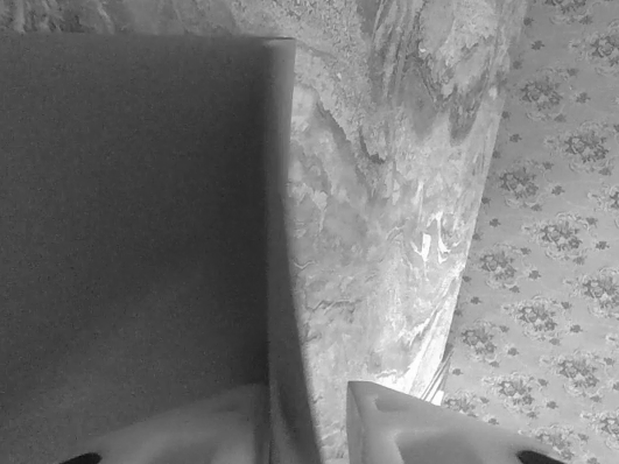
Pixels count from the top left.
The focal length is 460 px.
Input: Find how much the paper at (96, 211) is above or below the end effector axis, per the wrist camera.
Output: up 37 mm
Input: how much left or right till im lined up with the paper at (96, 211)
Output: left 41 mm
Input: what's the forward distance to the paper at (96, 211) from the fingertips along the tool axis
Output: 13 mm
